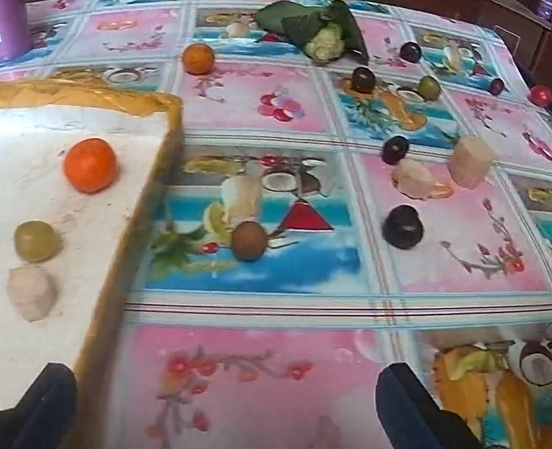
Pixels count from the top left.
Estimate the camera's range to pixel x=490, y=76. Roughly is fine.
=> about 0.50 m
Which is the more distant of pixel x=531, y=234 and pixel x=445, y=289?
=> pixel x=531, y=234
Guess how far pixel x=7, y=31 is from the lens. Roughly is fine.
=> about 0.38 m
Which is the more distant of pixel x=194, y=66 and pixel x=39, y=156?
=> pixel x=194, y=66
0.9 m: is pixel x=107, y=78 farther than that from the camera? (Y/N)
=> N
